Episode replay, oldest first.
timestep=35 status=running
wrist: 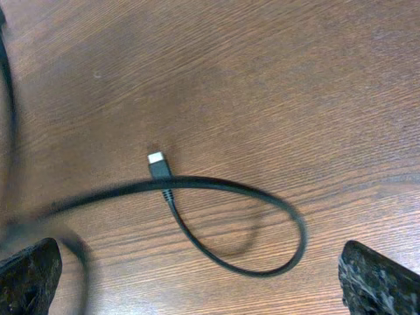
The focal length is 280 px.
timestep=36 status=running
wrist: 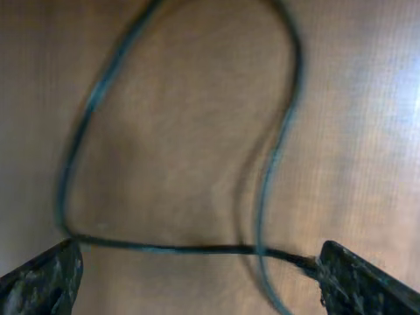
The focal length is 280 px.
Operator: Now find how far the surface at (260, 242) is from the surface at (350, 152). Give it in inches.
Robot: 3.5 inches
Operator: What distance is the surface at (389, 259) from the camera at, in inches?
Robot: 7.4 inches
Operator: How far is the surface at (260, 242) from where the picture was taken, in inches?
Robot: 8.4 inches
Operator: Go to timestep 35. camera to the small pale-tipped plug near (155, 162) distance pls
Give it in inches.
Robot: 12.2 inches
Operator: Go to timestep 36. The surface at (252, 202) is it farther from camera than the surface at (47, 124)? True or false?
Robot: false
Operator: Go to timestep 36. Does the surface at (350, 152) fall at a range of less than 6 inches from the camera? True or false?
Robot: false
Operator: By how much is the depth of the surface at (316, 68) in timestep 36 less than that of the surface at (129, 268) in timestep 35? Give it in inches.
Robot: 5.1 inches
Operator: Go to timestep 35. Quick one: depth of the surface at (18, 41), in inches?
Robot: 15.2 inches
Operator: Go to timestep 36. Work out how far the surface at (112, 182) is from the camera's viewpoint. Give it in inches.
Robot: 9.8 inches
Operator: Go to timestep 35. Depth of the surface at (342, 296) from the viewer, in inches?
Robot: 9.7 inches
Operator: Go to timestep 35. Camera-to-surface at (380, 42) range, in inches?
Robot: 9.6 inches
